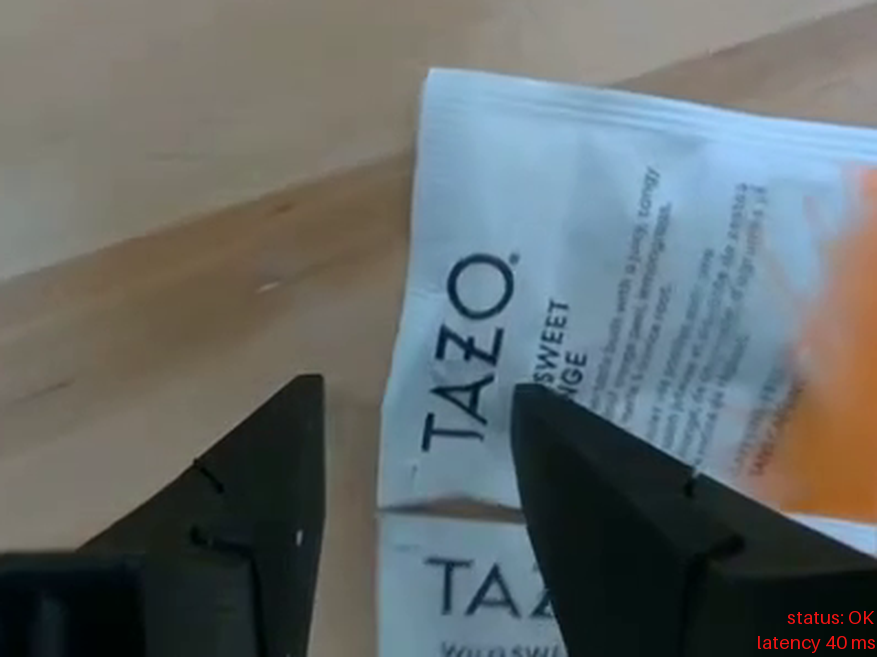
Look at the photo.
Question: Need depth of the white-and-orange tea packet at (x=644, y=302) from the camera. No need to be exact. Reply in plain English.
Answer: Depth: 11 centimeters.

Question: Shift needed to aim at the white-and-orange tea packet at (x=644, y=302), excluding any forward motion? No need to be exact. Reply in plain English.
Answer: Shift it 3 centimeters right and 2 centimeters up.

